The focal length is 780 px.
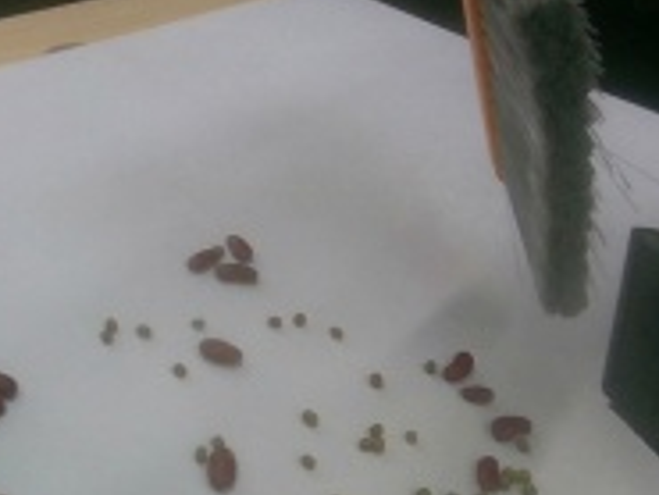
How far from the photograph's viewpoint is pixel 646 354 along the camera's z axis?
0.314 ft

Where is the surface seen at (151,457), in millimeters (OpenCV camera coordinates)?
(-58, 68, 248)

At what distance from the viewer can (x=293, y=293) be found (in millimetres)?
328

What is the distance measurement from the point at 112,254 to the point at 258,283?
2.51 inches

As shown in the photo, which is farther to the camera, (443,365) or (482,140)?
(482,140)

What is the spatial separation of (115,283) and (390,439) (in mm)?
123

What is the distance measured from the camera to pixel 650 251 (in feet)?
0.31

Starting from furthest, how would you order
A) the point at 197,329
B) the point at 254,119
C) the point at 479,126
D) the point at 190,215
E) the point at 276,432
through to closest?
the point at 479,126 > the point at 254,119 > the point at 190,215 > the point at 197,329 > the point at 276,432

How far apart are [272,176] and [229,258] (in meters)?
0.08

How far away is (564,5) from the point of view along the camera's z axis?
217mm

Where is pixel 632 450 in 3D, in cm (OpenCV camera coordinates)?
(10.6, 7.2, 30.3)

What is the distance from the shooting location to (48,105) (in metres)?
0.41

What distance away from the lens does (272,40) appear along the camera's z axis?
53.8cm

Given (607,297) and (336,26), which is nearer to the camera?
(607,297)

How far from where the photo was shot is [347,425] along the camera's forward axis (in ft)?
0.91

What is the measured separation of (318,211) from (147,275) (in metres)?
0.10

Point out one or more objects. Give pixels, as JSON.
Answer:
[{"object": "brush", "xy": [543, 126]}]

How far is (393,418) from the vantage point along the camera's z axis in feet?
0.94
